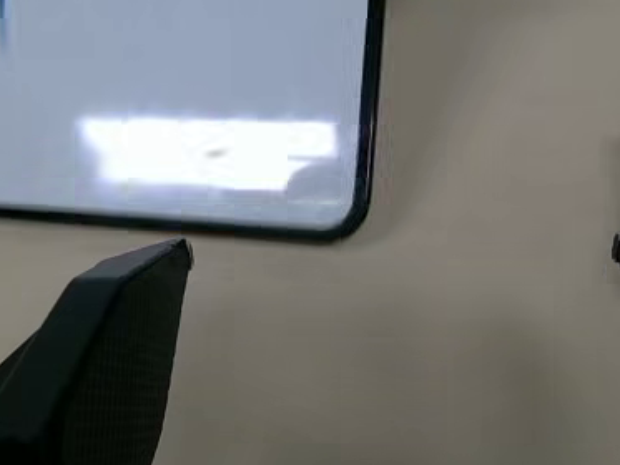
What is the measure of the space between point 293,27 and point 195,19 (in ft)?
0.11

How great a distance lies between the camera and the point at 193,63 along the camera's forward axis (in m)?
0.22

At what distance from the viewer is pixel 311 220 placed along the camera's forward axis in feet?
0.68

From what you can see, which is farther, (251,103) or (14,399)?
(251,103)

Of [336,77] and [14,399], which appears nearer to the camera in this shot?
[14,399]

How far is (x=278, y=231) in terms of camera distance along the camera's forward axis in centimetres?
20.8

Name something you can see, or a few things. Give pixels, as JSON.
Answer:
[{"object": "board", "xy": [92, 122]}]

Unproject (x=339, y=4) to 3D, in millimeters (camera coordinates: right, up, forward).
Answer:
(10, 74, 208)

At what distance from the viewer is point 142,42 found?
0.727ft

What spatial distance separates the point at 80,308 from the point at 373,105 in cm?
14.7

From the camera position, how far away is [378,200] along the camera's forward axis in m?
0.21

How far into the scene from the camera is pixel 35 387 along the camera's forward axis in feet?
0.21

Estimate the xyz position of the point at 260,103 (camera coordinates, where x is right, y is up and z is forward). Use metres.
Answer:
(-0.016, 0.042, 0.212)

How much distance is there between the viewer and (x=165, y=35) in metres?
0.22

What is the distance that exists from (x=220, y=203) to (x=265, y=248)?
0.02m

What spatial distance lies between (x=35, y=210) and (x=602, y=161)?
19.0 centimetres

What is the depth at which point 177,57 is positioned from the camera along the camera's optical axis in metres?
0.22
